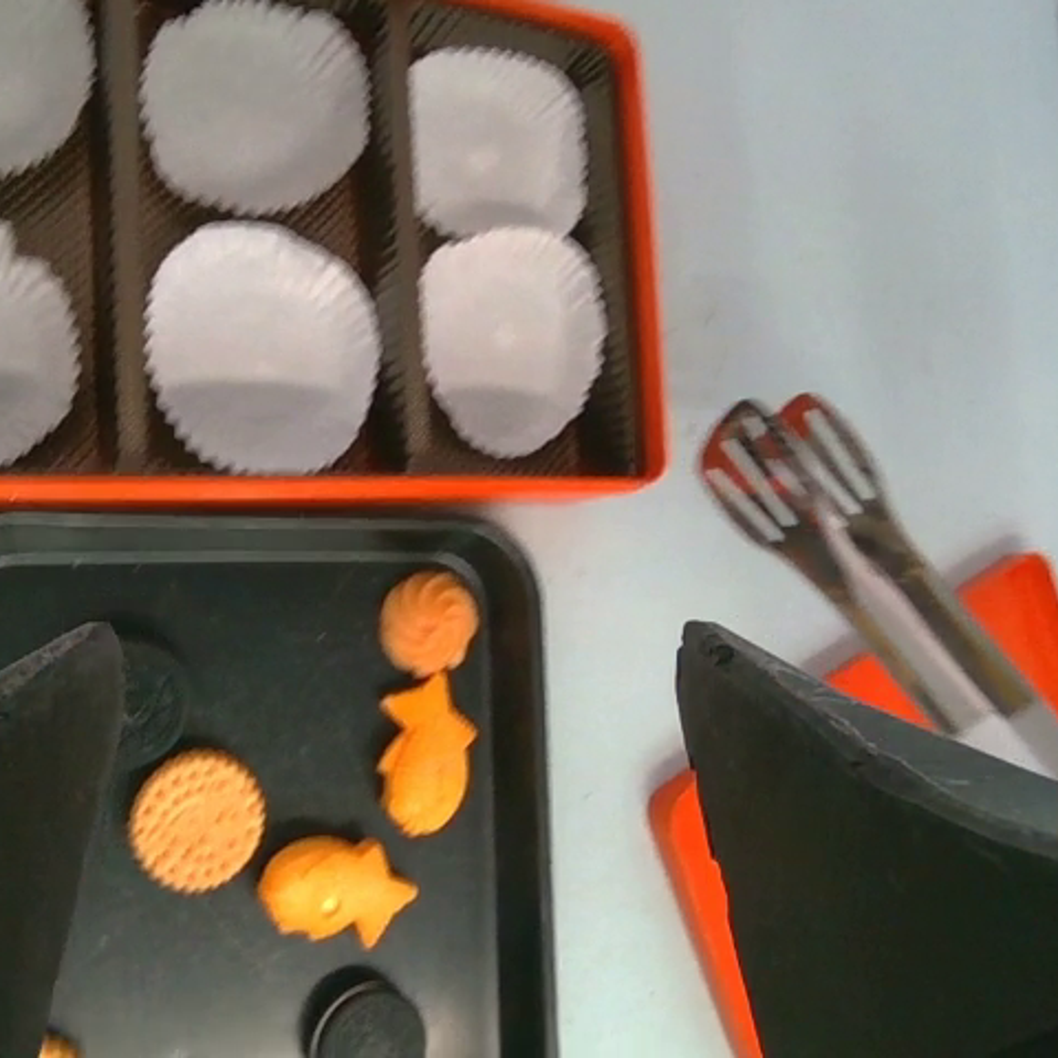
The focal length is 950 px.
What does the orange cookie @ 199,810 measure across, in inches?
Something like 1.9 in.
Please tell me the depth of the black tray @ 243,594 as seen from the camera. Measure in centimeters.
Roughly 36.6 cm from the viewpoint.
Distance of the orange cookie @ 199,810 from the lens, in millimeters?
I'd estimate 342 mm.
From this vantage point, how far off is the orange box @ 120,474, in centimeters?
29.7 cm.
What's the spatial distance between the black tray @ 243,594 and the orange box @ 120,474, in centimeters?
It comes to 8.5 cm.
